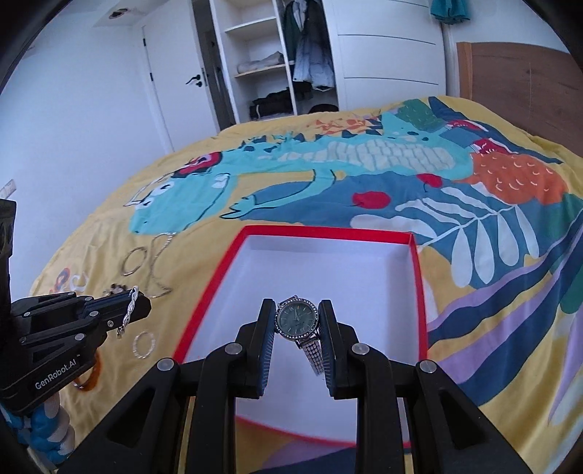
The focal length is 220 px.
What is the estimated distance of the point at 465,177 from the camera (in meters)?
0.353

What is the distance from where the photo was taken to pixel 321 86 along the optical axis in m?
1.127

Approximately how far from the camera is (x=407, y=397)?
2.44 inches

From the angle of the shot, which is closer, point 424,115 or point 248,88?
point 424,115

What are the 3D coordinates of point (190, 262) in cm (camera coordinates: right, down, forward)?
(-15.8, 2.1, 31.0)

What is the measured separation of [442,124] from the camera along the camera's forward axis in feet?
1.735

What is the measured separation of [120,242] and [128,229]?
4.8 centimetres

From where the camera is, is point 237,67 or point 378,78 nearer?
point 378,78

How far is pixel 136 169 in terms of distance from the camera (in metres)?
1.662

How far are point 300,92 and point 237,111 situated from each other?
0.436 metres

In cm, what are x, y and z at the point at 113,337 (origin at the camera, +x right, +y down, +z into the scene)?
(-26.8, 12.9, 22.7)

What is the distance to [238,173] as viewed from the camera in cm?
53.0

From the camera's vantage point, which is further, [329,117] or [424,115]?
[329,117]

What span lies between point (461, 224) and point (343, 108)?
1.224 m

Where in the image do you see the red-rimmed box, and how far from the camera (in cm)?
[415, 291], 18.5 cm

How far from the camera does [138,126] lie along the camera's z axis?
1.573 metres

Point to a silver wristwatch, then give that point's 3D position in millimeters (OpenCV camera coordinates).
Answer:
[297,318], at (0, 36, 112)

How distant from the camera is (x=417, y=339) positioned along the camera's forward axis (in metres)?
0.158

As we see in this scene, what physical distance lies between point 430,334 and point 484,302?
0.265 feet
